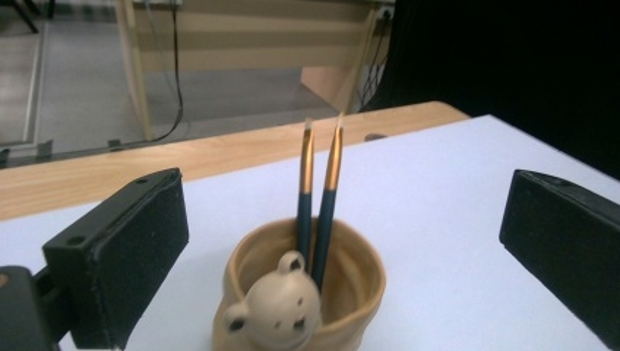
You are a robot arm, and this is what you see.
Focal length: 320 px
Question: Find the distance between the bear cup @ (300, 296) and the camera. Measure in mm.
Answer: Depth: 111 millimeters.

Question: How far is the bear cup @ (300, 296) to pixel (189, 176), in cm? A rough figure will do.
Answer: Looks like 26 centimeters.

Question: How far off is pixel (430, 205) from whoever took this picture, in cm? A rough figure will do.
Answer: Somewhere near 33 centimeters.

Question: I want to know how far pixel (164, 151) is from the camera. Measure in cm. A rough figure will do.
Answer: I'd say 36 centimeters.

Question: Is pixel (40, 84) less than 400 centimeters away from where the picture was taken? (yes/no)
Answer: Yes

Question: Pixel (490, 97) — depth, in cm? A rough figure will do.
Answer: Roughly 106 centimeters from the viewpoint.

